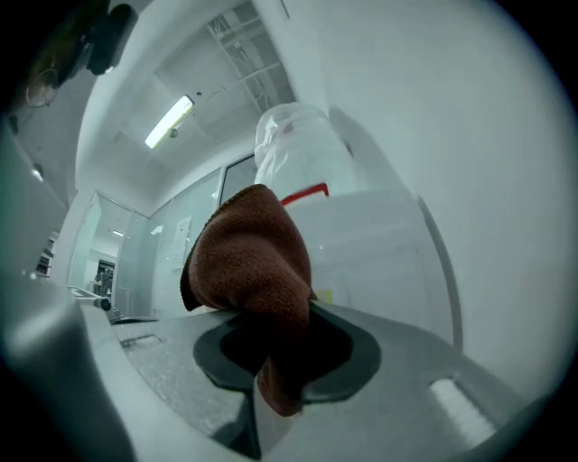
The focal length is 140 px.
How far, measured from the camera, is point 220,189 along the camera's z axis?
147.6cm

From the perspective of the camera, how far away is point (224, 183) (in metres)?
1.585

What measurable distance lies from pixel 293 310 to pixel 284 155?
0.251 m

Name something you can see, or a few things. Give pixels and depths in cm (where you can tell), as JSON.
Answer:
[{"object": "cloth", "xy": [252, 271]}, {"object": "dispenser", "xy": [378, 235], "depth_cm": 11.5}]

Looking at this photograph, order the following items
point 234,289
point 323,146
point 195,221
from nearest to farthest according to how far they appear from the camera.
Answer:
point 234,289, point 323,146, point 195,221

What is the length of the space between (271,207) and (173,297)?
1.841 m

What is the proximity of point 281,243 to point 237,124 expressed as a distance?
8.737 ft

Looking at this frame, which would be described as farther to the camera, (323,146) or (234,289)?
(323,146)

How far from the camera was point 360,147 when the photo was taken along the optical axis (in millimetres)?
248

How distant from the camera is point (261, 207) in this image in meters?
0.090

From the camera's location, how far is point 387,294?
95mm

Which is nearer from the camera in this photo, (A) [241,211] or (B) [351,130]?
(A) [241,211]

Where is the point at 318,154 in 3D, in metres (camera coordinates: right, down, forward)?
(0.048, -0.134, 0.217)

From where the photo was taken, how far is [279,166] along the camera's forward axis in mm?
240

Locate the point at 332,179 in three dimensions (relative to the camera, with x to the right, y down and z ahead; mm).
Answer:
(66, -82, 200)

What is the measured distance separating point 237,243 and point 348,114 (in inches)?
14.03

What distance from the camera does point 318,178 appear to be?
205mm

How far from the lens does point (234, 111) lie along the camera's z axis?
1640 mm
